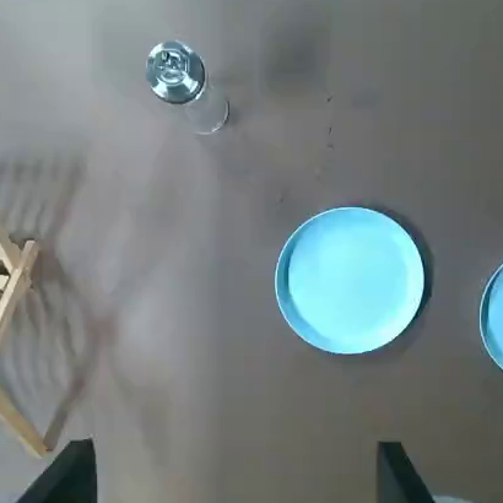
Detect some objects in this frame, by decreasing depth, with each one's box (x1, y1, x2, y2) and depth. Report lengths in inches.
- blue plate: [275, 207, 424, 355]; 23.9 in
- clear glass shaker: [146, 40, 229, 135]; 16.5 in

